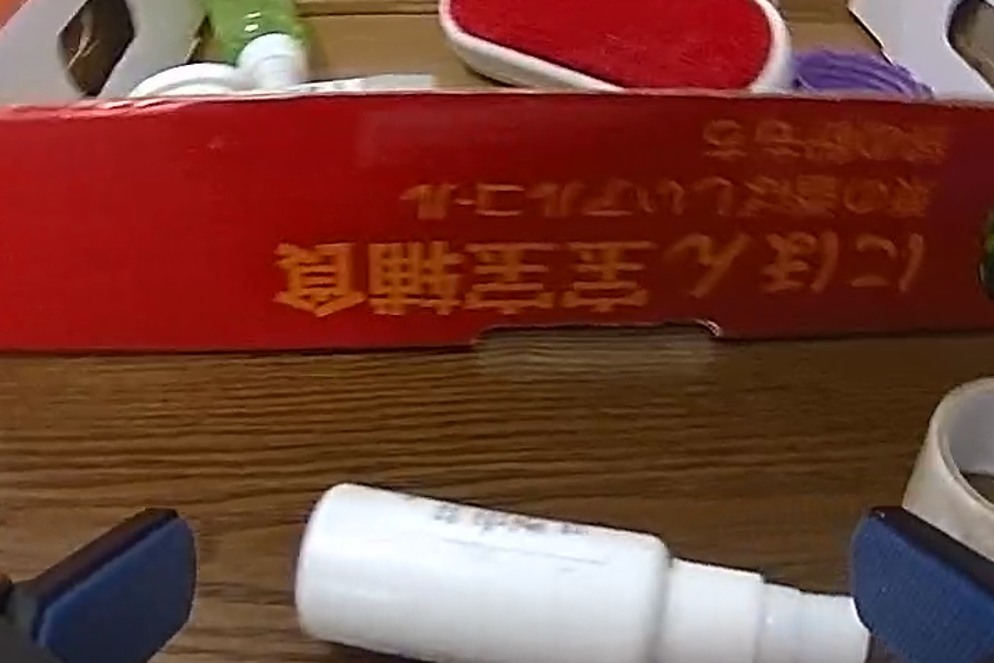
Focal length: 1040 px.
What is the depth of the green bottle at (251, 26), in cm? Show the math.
Physical size ≈ 3.1 cm
Opposite edges: (215, 41), (296, 8)
Apparent size = √((296 − 215)² + (41 − 8)²) = 87 px
Depth = focal length × physical size ÷ apparent size = 1040 × 3.1 ÷ 87 = 37.1 cm
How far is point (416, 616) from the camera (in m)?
0.162
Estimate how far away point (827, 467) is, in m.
0.220
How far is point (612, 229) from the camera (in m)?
0.228
